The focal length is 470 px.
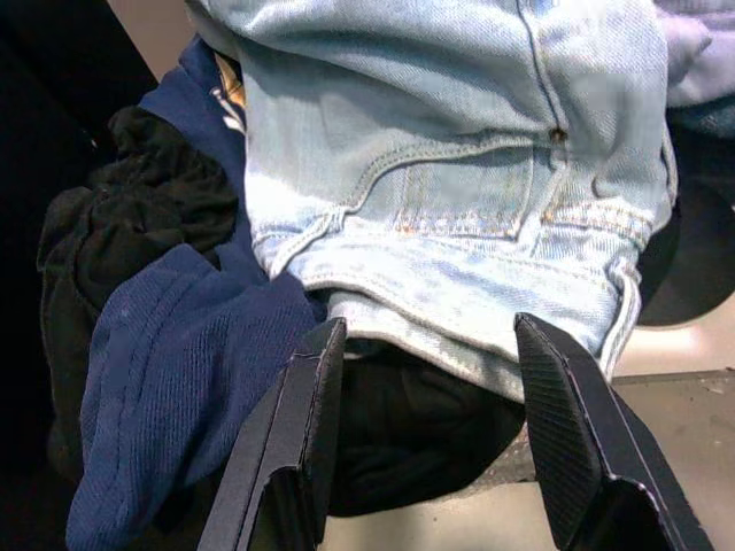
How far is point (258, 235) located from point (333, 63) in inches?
3.27

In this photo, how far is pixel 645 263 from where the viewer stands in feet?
0.574

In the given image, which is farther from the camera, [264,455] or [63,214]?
[63,214]

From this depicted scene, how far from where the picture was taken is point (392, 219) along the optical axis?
19.7 cm

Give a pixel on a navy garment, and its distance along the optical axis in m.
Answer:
(151, 379), 0.132 m

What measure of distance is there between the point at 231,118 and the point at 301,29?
98 mm

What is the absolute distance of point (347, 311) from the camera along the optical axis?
0.149 metres

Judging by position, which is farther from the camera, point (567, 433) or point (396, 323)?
point (396, 323)

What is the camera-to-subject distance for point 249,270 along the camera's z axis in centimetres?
21.8

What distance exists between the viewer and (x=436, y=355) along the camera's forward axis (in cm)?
13.9

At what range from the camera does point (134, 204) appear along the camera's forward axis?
0.212 metres

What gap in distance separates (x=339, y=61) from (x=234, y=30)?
0.232ft

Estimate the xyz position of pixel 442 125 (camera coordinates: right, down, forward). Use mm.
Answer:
(28, -60, 189)

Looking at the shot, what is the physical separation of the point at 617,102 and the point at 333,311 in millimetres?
111

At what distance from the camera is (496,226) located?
0.174m

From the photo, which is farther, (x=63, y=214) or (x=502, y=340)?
(x=63, y=214)

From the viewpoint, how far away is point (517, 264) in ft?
0.511

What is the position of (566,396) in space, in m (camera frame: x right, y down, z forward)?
(0.033, 0.021, 0.079)
